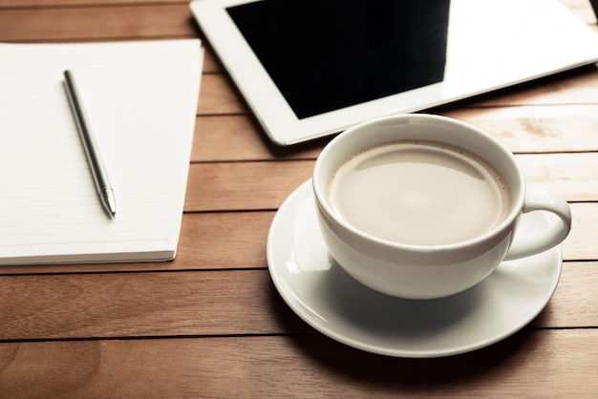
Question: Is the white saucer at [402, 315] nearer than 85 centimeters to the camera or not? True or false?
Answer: true

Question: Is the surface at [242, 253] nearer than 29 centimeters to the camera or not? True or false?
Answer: false

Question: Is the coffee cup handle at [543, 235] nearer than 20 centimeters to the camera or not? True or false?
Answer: false

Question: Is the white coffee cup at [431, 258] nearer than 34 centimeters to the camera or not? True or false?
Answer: false

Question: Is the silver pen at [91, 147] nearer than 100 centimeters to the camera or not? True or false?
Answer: true

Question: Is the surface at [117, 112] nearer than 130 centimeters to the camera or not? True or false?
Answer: true

